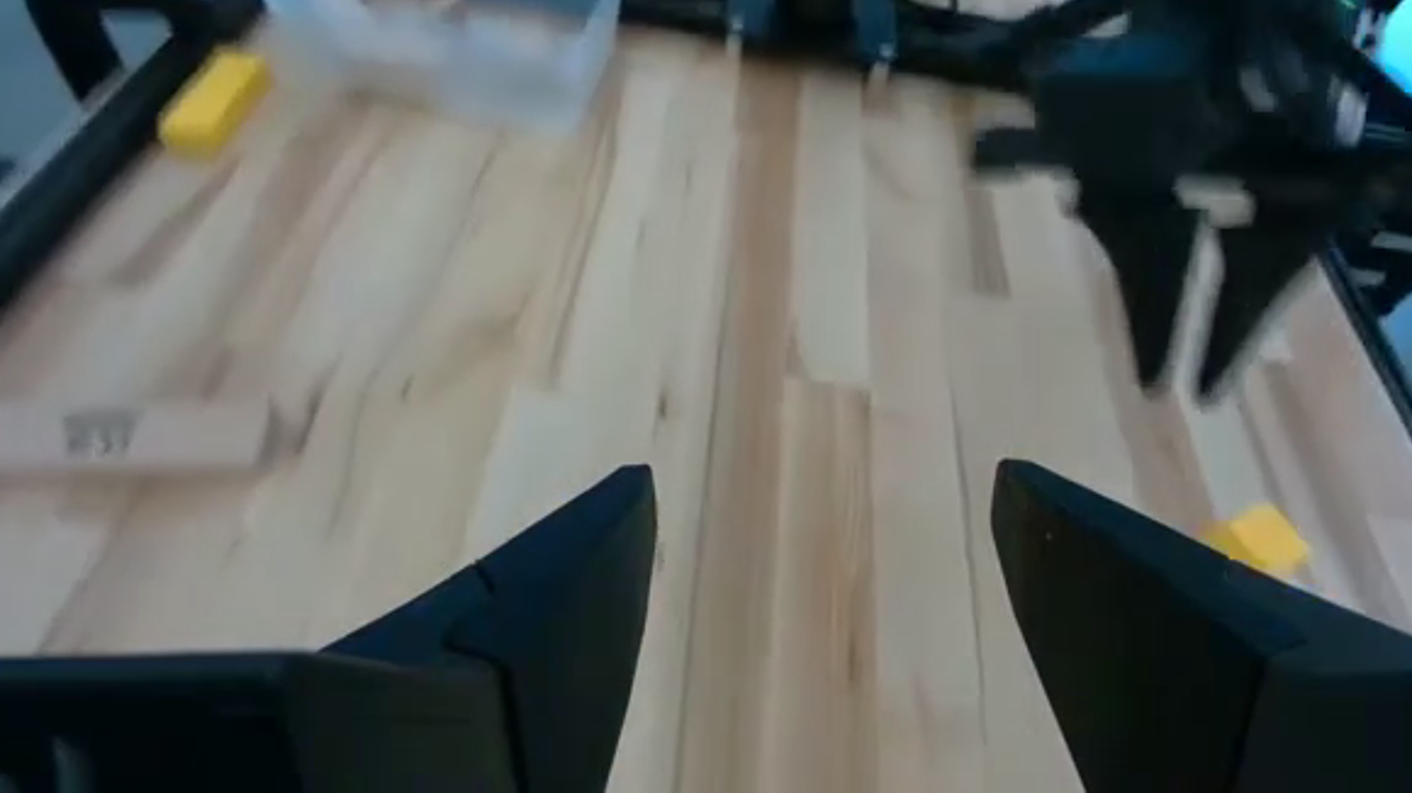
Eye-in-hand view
Prompt: The yellow block at (203, 115) width? I need it in mm. Reply in plain English.
Response: Looks like 34 mm.

Prompt: From this vantage point, how far off is the yellow block at (203, 115)? I need it in mm. Reply in plain English.
Response: Roughly 428 mm.

